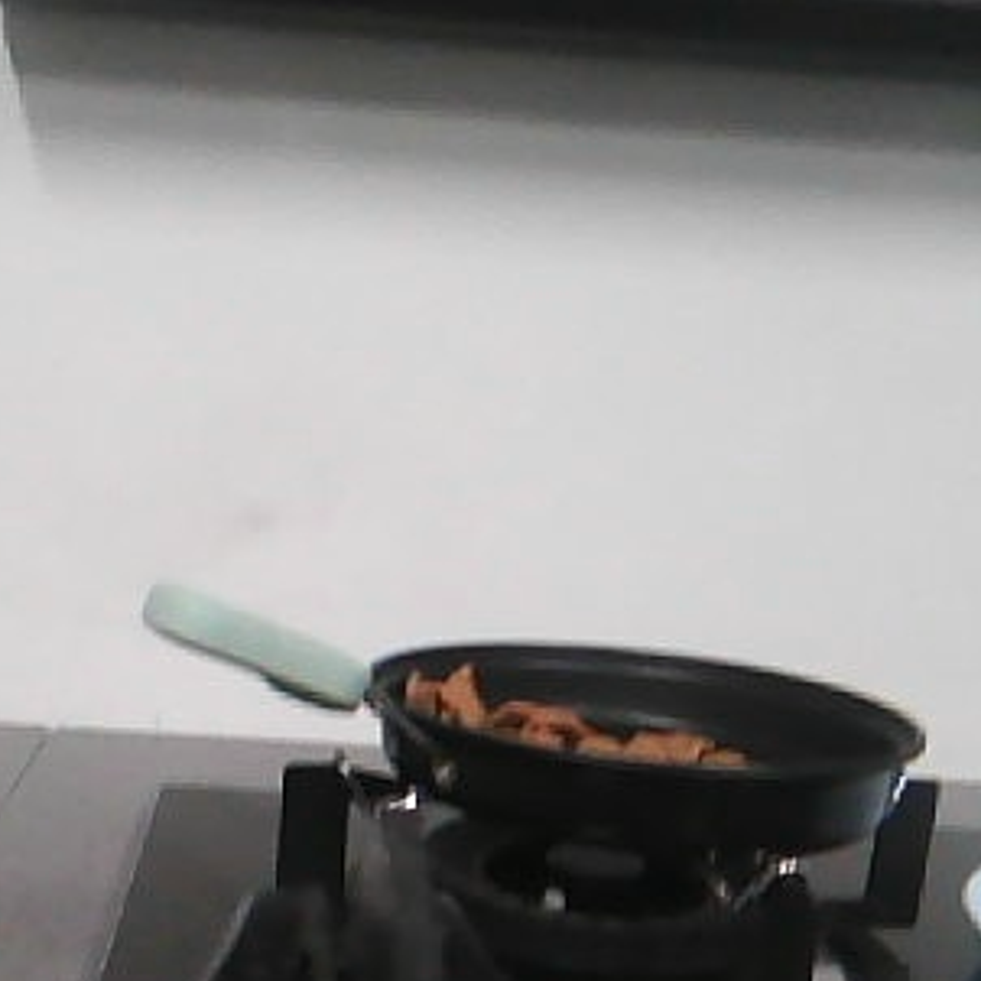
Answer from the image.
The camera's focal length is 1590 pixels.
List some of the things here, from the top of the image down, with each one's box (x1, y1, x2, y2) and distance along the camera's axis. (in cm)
1. black frying pan: [146, 585, 923, 854], 52.9 cm
2. brown food piece: [406, 663, 747, 767], 49.6 cm

